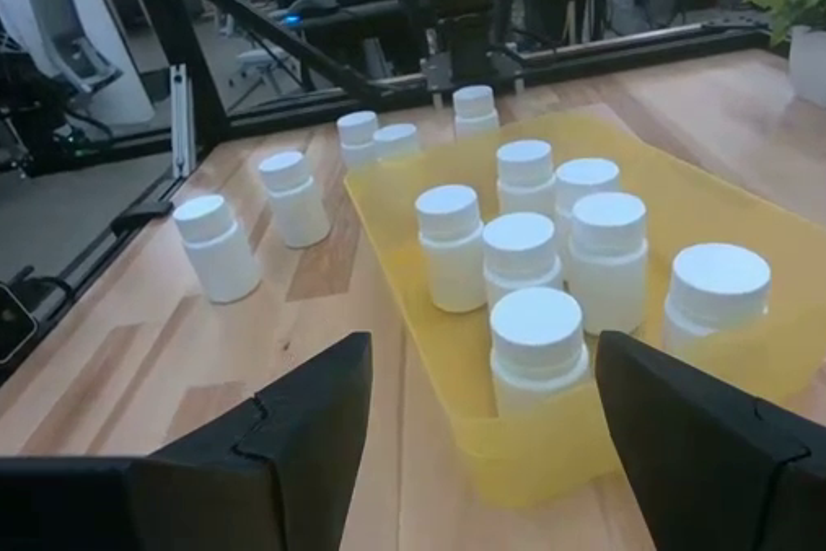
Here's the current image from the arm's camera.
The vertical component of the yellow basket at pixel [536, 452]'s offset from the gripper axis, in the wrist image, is 0.080 meters down.
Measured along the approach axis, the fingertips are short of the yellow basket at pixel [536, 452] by 0.063 meters.
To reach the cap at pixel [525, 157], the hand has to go right.
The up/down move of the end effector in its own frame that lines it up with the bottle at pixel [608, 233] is 0.022 meters down.
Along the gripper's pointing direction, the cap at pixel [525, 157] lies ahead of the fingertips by 0.236 meters.
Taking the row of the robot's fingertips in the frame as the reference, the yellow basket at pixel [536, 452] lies below it.
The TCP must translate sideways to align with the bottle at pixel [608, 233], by 0.072 meters right.
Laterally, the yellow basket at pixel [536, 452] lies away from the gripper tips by 0.027 meters right.
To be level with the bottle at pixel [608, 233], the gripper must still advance 0.147 meters.
